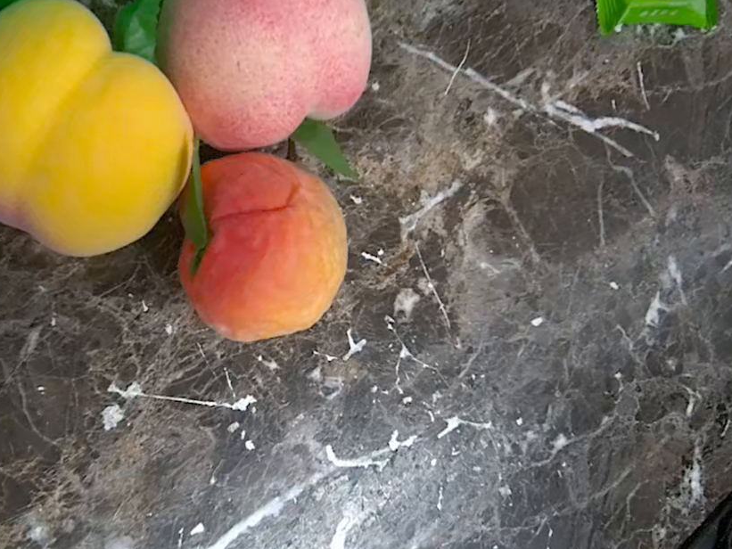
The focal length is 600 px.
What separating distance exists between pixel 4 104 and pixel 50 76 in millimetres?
16

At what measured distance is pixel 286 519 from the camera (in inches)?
10.38

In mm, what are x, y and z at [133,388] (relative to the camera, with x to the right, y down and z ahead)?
(-98, 45, 241)

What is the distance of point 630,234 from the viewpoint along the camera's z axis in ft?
1.214

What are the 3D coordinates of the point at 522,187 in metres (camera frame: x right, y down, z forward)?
(0.082, -0.044, 0.340)

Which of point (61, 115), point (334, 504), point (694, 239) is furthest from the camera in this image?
point (694, 239)

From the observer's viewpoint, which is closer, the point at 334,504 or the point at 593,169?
the point at 334,504

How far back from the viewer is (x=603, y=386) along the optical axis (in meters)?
0.349

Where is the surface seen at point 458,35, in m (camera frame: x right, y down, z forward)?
(0.047, -0.121, 0.333)

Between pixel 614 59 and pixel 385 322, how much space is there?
21.3 centimetres

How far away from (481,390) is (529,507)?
0.061m

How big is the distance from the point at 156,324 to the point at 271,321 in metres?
0.066

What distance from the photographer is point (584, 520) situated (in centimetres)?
33.4

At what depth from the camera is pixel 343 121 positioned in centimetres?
29.7

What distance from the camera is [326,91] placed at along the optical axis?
0.225 meters

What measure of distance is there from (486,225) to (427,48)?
9.3 centimetres

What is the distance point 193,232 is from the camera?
0.685 ft

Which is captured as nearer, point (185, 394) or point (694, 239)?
point (185, 394)

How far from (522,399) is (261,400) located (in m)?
0.139

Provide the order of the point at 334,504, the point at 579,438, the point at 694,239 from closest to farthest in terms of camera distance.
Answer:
1. the point at 334,504
2. the point at 579,438
3. the point at 694,239

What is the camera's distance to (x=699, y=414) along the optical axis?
377mm

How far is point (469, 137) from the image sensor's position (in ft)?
1.080
